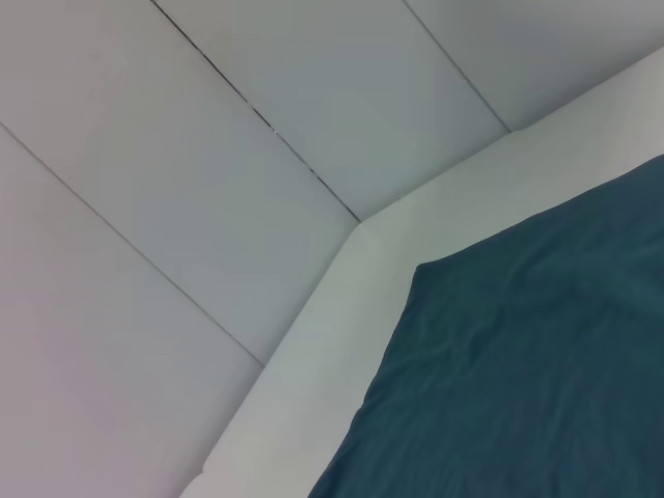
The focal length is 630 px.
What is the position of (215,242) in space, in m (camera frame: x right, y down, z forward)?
(-0.209, -0.017, 1.072)

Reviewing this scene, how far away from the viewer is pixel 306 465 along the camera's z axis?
27.00 inches

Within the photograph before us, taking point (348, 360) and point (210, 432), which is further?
point (210, 432)

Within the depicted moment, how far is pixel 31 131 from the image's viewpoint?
3.030 feet

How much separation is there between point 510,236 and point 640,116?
0.637 ft

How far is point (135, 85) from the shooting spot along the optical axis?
3.420ft

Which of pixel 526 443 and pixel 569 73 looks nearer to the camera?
pixel 526 443

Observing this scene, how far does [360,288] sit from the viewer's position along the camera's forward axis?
984mm

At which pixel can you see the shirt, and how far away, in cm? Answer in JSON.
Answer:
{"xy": [540, 362], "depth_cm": 50.9}

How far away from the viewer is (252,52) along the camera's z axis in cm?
107.8

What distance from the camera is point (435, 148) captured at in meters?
1.067

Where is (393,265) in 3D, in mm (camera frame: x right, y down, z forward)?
(84, 20, 949)

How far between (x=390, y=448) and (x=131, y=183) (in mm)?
639

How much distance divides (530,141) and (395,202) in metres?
0.340

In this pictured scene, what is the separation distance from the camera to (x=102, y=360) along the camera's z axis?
0.906 meters

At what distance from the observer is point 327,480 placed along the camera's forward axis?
23.69 inches

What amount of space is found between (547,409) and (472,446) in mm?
68

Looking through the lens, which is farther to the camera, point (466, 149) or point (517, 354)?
point (466, 149)
